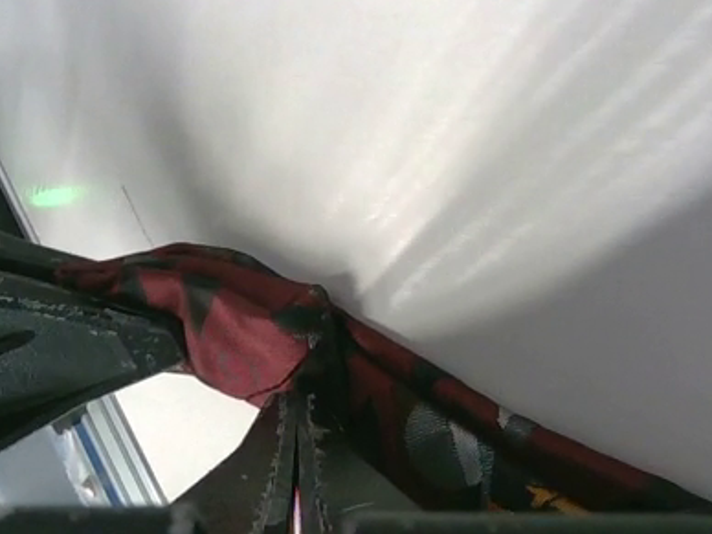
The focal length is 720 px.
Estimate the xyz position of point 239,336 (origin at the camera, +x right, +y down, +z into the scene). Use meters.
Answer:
(-0.027, 0.017, 0.155)

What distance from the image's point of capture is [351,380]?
14.7 cm

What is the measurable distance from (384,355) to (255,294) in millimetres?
34

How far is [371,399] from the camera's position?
0.144m

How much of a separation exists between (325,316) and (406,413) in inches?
1.08

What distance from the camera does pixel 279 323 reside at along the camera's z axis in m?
0.147

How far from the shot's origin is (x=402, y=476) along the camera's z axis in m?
0.140

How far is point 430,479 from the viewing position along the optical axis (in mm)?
135

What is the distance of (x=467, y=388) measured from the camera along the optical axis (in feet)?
0.418

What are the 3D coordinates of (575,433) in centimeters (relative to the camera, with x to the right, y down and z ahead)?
(3.6, 2.8, 11.2)

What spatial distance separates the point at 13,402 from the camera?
0.172 metres

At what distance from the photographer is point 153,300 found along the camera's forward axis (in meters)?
0.172

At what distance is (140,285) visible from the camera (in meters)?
0.171

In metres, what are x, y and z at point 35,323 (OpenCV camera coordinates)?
(-0.082, 0.015, 0.163)
